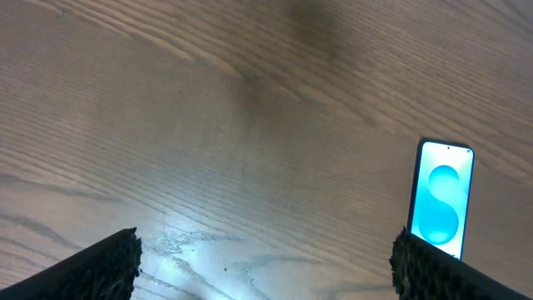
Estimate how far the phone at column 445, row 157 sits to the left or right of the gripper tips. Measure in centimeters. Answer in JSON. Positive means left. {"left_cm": -22.7}
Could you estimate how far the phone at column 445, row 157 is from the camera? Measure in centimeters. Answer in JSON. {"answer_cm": 34.5}
